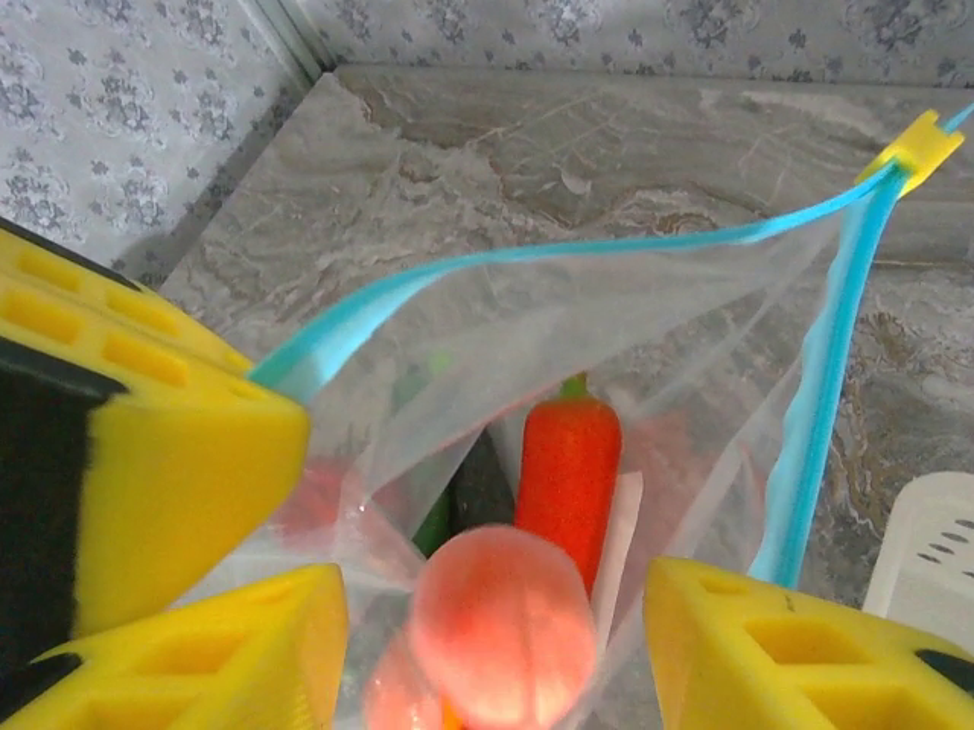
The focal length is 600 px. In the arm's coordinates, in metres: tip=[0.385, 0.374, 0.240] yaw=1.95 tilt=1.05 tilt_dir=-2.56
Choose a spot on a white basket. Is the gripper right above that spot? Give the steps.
White basket: at (921, 586)
Where the gripper would land: (656, 689)
Error right in the image ≈ 0.115 m
Error up in the image ≈ 0.033 m
Image right, in the arm's axes = (cos(yaw), sin(yaw)) = (cos(1.95), sin(1.95)) = (-0.370, 0.929)
Image up, in the arm's axes = (-sin(yaw), cos(yaw)) = (-0.929, -0.370)
Move = error right × image right + error up × image up = 0.115 × (-0.370, 0.929) + 0.033 × (-0.929, -0.370) = (-0.073, 0.095) m
Goal = tip + move = (0.385, 0.374) + (-0.073, 0.095) = (0.312, 0.469) m
Distance to move = √((-0.073)² + 0.095²) = 0.120 m
Lined up (within 0.02 m)? 0.120 ≥ 0.02, so no
